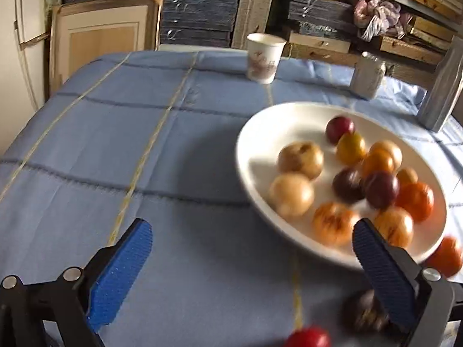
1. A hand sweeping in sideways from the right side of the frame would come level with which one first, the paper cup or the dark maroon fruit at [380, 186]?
The dark maroon fruit.
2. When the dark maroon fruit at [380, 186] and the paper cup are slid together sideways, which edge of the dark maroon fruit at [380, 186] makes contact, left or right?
Left.
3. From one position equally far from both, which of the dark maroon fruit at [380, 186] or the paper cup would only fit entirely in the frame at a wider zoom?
The paper cup.
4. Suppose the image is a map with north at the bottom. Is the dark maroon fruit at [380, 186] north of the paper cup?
Yes.
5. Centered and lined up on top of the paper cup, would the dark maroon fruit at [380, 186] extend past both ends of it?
No.
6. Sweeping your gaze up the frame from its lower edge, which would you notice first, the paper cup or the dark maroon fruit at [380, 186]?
The dark maroon fruit.
